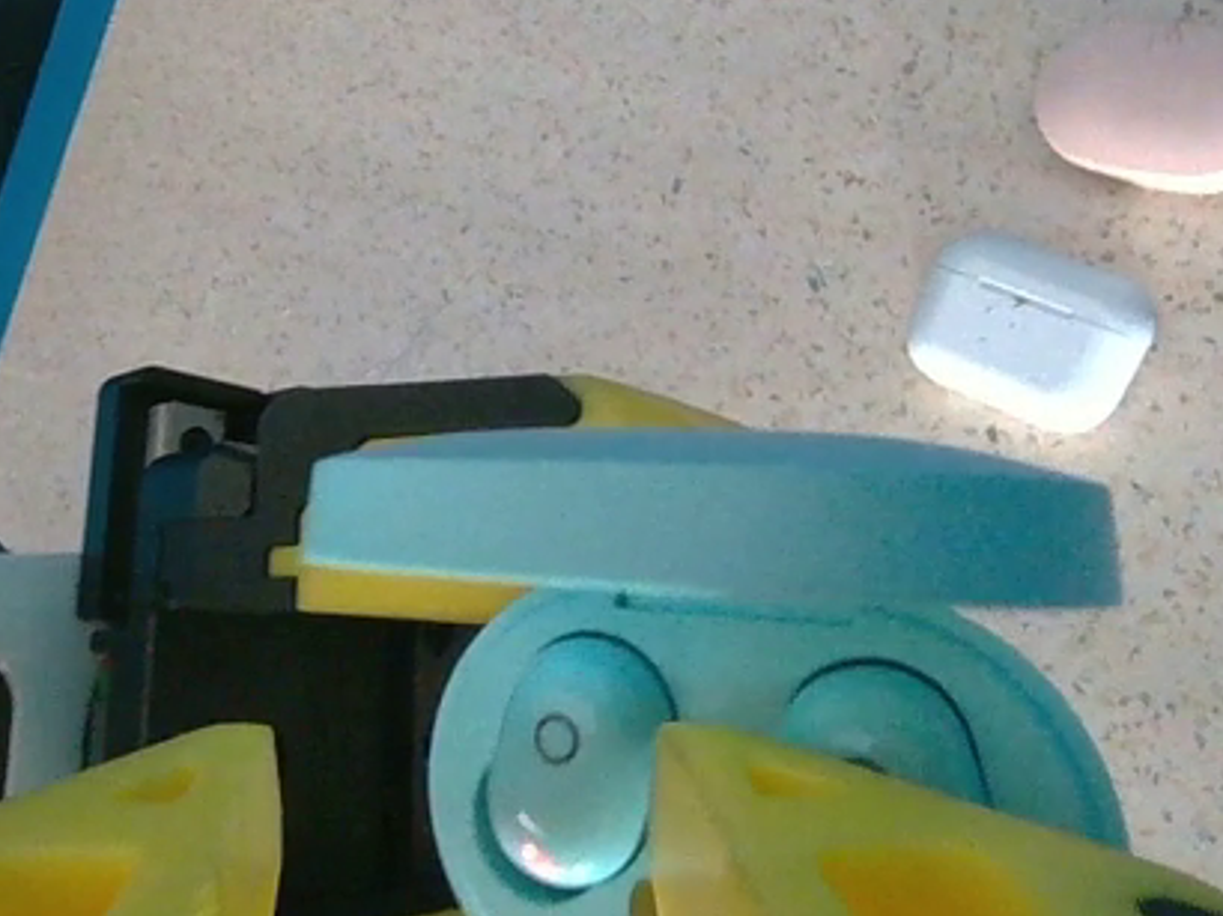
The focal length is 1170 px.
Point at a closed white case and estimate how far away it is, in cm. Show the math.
Pixel: (1030, 329)
Endpoints: (1002, 409), (1060, 255)
Span in the image = √((1060 − 1002)² + (409 − 255)²) = 165 px
True span ≈ 4.4 cm
Distance from the camera = focal length × true span / span in the image = 1170 × 4.4 / 165 = 31.2 cm
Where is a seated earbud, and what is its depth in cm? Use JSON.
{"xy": [568, 795], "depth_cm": 10.5}
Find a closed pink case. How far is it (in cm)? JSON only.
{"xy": [1164, 102], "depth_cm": 29.5}
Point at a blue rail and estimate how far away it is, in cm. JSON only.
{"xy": [79, 67], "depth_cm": 68.9}
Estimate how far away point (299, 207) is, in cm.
53.7
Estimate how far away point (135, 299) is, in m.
0.607
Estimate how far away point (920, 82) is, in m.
0.363
